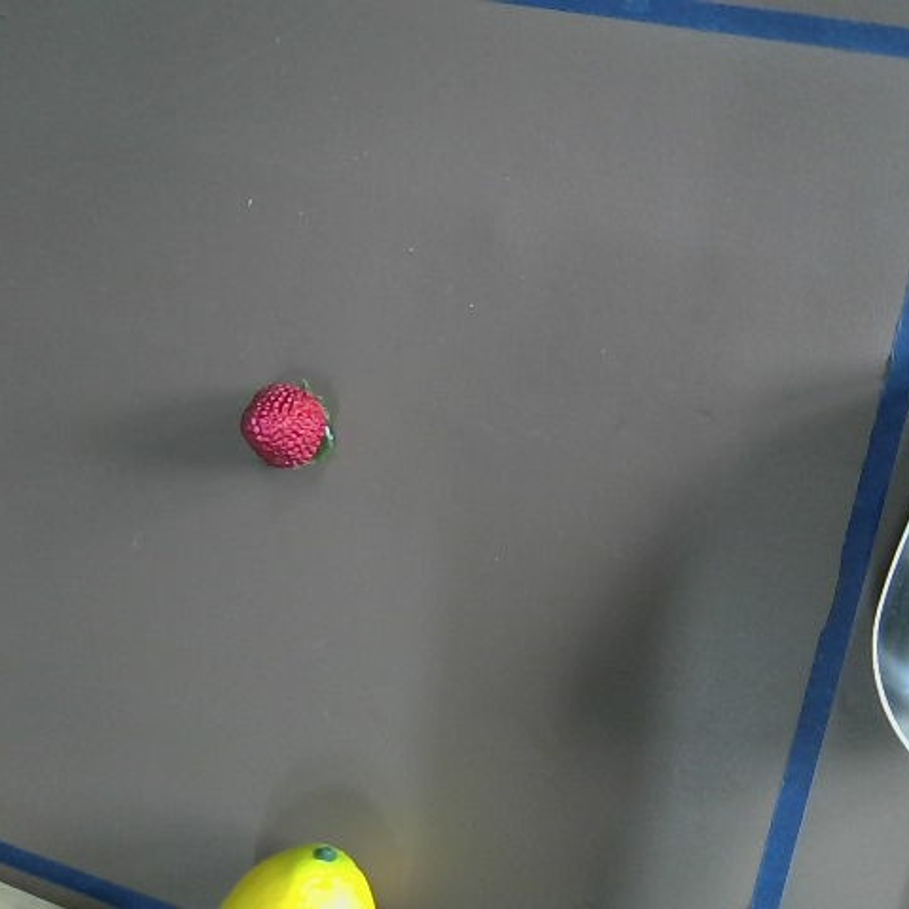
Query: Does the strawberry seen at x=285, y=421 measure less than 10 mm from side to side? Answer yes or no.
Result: No.
